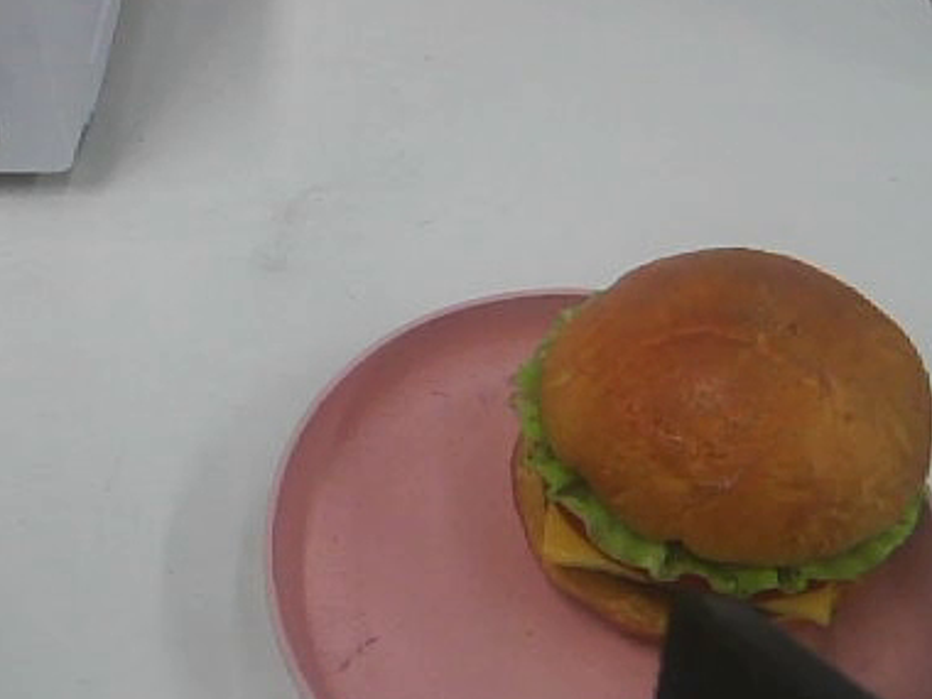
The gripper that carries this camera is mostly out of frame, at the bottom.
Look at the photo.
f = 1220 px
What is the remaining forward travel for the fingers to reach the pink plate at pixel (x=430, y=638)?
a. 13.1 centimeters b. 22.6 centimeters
b
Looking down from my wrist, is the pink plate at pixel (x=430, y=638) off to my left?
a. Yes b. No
b
